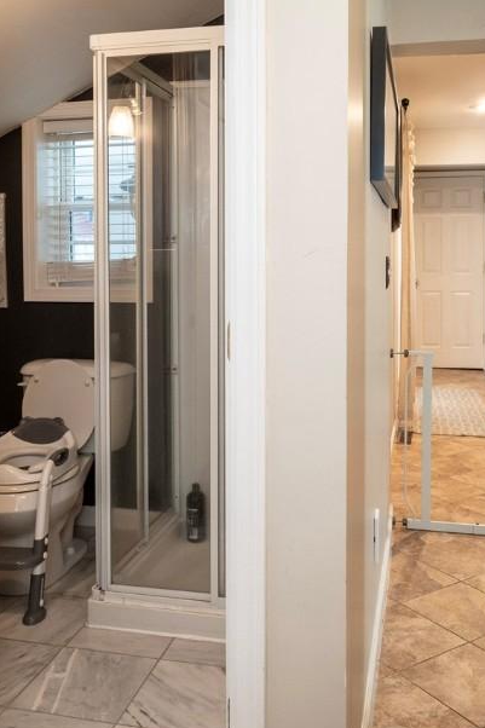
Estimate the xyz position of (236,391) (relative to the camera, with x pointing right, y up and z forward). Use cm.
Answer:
(-1, -5, 139)

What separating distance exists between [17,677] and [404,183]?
411cm

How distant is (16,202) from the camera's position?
139 inches

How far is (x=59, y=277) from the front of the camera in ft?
11.5

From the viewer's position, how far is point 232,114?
53.2 inches

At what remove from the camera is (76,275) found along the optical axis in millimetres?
3476

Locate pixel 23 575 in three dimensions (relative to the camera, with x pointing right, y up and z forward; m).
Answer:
(-0.84, -0.81, 2.80)

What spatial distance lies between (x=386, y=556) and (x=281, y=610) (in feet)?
4.75

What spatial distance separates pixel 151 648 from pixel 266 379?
4.64ft

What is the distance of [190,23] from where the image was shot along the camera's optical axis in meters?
3.20

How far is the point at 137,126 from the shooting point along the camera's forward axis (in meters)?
2.55

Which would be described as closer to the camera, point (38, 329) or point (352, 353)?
point (352, 353)

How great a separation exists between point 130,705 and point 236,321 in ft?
4.23

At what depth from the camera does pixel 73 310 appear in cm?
352

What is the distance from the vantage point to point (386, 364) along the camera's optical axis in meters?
2.61

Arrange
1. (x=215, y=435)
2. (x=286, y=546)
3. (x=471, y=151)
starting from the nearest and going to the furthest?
(x=286, y=546) < (x=215, y=435) < (x=471, y=151)

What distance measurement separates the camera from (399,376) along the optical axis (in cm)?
590

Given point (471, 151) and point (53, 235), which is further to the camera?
point (471, 151)

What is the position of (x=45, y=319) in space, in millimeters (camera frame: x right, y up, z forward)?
(-963, 216, 3559)

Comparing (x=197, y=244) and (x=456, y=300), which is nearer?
(x=197, y=244)

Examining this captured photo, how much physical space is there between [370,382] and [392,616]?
3.35ft

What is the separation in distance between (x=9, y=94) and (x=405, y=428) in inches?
90.6

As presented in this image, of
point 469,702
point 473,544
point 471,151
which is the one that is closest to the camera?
point 469,702
